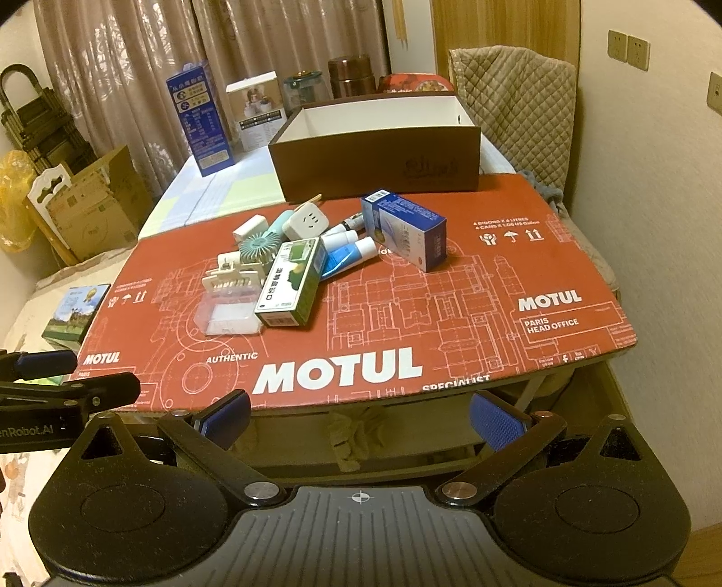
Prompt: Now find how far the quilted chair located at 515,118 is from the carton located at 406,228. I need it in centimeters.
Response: Close to 74.1 centimetres.

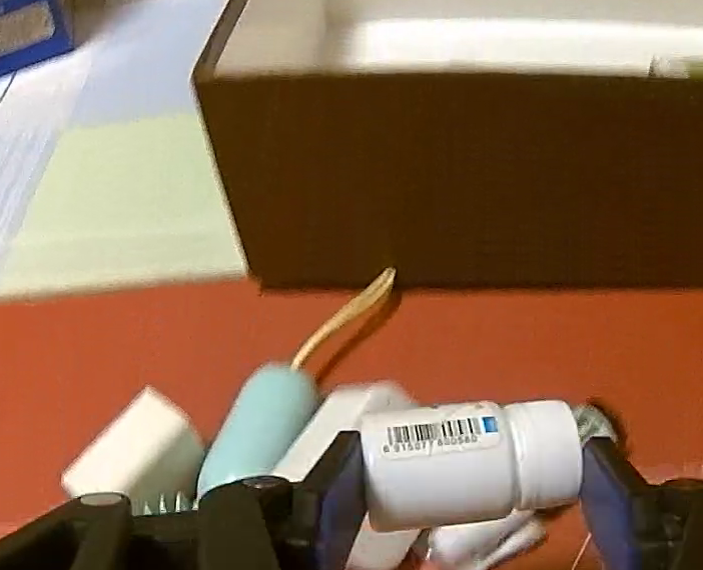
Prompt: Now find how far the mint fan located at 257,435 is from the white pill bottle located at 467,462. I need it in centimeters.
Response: Close to 14.1 centimetres.

